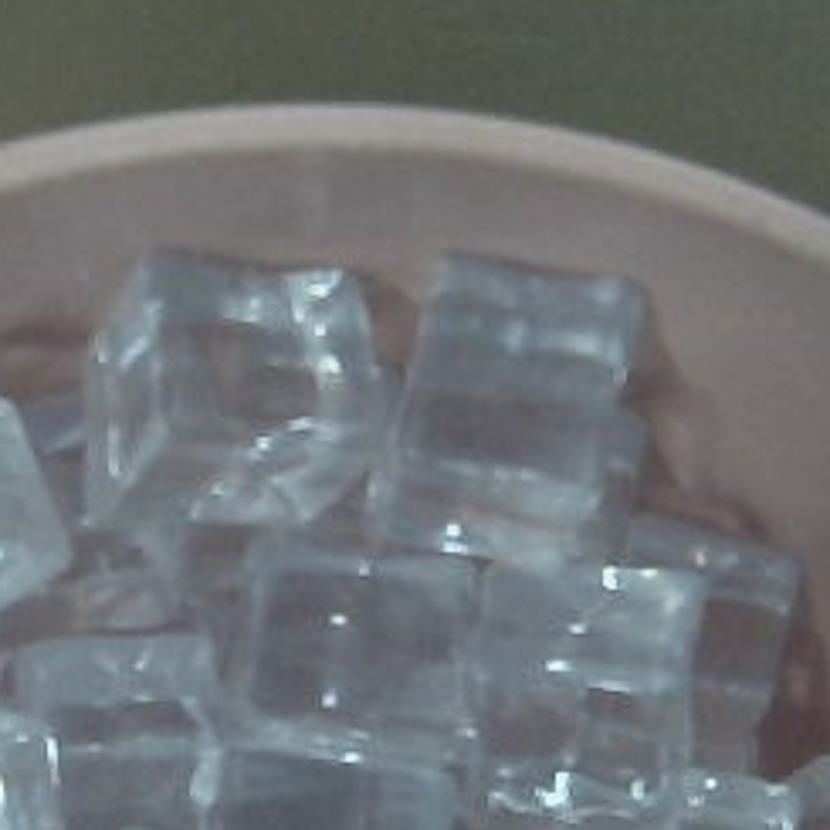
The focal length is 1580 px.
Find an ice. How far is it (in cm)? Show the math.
Location: (232, 377)
Edge pixels: (86, 391), (384, 391)
Size in the image = 384 - 86 = 298 px
Actual size: about 2.9 cm
Distance from the camera = focal length * actual size / size in the image = 1580 * 2.9 / 298 = 15.4 cm
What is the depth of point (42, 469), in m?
0.152
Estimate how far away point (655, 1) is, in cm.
22.8
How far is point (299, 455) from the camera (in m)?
0.156
